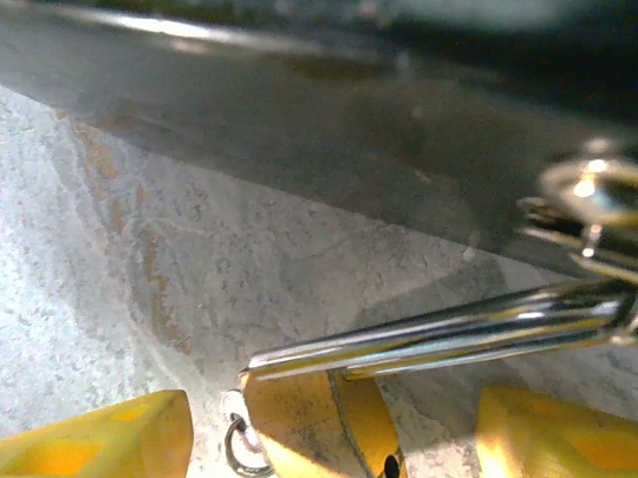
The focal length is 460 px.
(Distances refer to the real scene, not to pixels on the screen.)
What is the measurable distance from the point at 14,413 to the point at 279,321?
8.7cm

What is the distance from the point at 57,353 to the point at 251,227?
0.225ft

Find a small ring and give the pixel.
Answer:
[238, 444]

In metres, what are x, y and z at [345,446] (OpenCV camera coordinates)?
(0.005, 0.037, 0.082)

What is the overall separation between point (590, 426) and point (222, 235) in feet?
0.290

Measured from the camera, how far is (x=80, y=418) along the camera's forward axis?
0.260ft

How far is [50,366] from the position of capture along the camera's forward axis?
0.132m

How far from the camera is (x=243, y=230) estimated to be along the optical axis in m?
0.117

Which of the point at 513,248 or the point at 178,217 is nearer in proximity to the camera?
the point at 513,248

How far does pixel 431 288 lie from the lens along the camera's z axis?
10.1cm

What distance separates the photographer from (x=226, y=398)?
0.113m

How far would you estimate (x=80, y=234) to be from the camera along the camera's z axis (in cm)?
13.4

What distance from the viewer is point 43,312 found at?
0.135 m

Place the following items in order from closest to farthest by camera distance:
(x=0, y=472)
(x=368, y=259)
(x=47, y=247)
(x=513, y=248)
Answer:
(x=0, y=472), (x=513, y=248), (x=368, y=259), (x=47, y=247)

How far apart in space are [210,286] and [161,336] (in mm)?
19

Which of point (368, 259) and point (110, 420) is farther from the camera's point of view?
point (368, 259)

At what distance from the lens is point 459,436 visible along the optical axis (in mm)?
95

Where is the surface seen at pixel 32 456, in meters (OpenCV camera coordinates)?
(-0.043, 0.033, 0.070)
